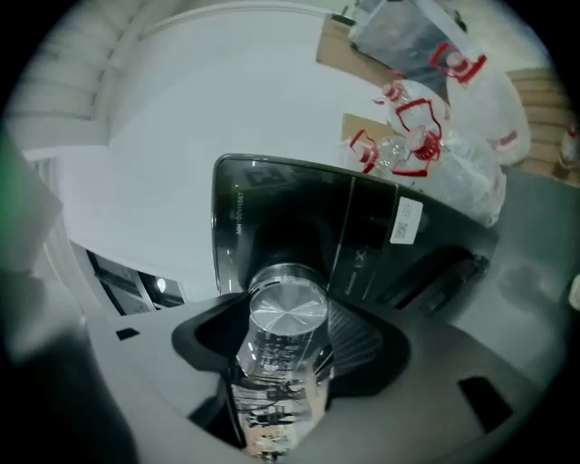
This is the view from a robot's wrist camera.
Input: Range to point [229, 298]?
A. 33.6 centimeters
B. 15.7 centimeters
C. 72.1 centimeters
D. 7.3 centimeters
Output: D
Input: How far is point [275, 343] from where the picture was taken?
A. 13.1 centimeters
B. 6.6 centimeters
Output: A
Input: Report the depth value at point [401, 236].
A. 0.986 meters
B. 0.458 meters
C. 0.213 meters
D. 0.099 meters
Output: D
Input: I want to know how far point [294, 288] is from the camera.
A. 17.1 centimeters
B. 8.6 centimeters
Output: B
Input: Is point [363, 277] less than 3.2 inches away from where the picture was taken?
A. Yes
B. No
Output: B
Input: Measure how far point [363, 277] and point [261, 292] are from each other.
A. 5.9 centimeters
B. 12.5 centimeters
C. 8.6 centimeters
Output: C
